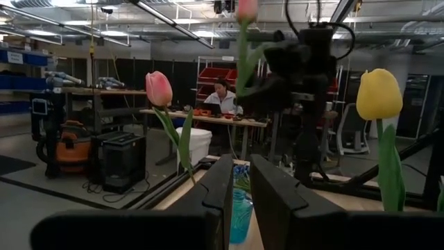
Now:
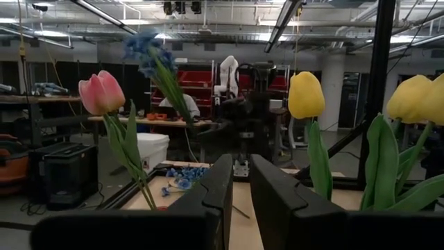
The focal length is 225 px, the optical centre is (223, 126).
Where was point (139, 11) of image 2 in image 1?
[191, 11]
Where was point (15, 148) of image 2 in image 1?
[81, 134]
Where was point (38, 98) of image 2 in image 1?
[101, 90]
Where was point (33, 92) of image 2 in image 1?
[97, 85]
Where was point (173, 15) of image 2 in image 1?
[223, 14]
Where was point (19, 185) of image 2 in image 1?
[82, 166]
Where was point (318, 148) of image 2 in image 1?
[391, 154]
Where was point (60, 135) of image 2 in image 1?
[115, 125]
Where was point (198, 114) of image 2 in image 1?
[241, 112]
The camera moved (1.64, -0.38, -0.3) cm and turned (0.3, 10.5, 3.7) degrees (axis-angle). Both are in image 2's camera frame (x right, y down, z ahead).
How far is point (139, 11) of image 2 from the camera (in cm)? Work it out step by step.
Match in image 1: (191, 11)
Lens distortion: small
With the camera's turn undone = (191, 11) rotated by (-0.3, -10.5, -3.7) degrees = (140, 11)
Shift in x = 140 - 139 = 1 px, too small to triangulate
Depth by eye ≈ 408.5 cm
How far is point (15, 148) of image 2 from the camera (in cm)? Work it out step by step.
Match in image 1: (81, 134)
Lens distortion: small
With the camera's turn undone = (81, 134) rotated by (-0.3, -10.5, -3.7) degrees = (16, 148)
Shift in x = 16 - 15 = 1 px, too small to triangulate
Depth by eye ≈ 214.9 cm
